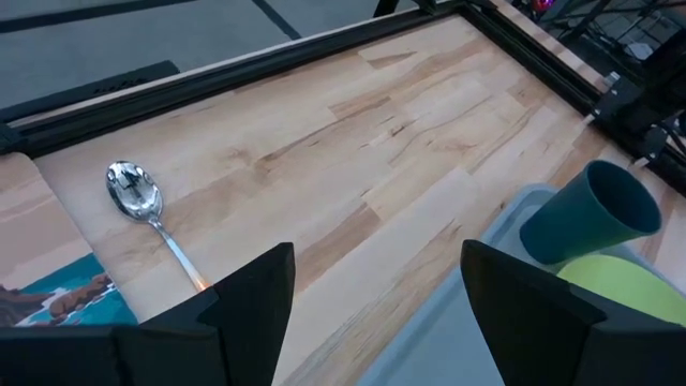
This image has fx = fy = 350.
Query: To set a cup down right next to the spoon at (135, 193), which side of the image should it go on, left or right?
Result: left
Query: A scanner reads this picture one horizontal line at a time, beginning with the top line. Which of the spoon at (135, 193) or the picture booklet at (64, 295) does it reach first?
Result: the spoon
